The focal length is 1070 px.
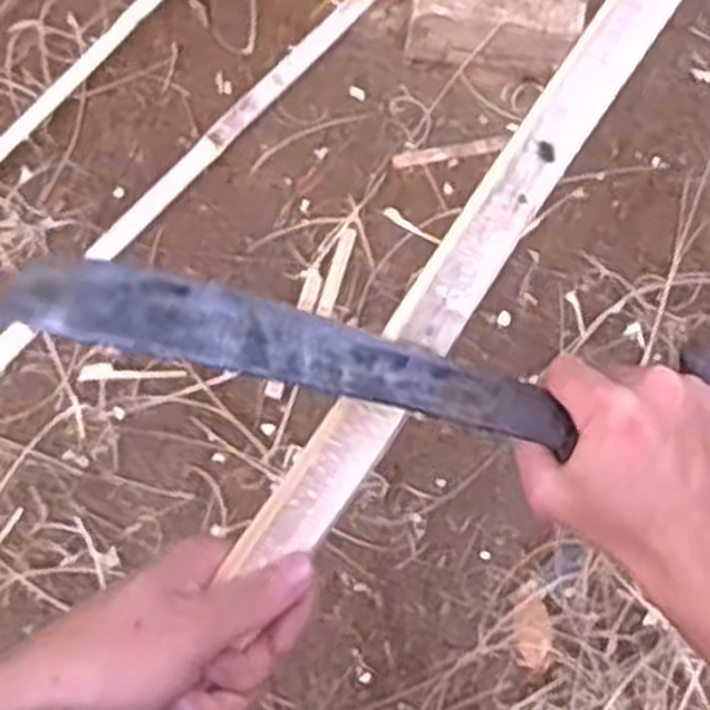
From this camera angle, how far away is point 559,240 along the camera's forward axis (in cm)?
167.9

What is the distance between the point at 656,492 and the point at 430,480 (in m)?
1.099

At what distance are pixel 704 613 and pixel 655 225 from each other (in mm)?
1294

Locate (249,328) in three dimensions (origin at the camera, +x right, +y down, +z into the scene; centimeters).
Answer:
(-4.2, -1.1, 43.9)

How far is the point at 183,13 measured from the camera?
1786 mm

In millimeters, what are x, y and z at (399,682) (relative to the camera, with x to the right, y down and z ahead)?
(64, 439, 1484)

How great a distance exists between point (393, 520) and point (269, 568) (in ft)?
3.582

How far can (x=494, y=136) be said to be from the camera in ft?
5.683

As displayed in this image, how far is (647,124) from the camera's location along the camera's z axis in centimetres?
174.5

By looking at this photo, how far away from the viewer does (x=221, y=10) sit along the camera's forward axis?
1.795m

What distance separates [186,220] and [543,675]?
0.857m

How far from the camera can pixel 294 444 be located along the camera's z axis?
1549mm

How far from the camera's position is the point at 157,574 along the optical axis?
0.468 metres

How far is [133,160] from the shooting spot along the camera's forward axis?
1.738m

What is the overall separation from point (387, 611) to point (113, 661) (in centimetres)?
111.1

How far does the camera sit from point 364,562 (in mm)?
1539

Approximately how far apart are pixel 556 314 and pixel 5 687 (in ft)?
4.259

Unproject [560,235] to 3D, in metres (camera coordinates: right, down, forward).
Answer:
(0.329, -0.191, 1.679)

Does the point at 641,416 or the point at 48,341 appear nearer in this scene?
the point at 641,416
